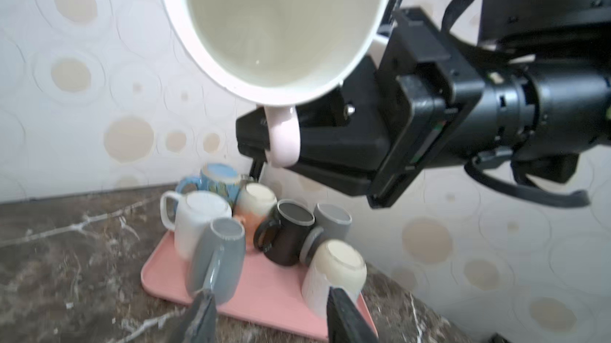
1. Would the tall grey mug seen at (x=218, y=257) survive a crop that discards everything to the left of the gripper?
no
2. To tap the tall grey mug on the edge nearest to the gripper, which edge should the gripper aim for, right or left as seen by the camera?
right
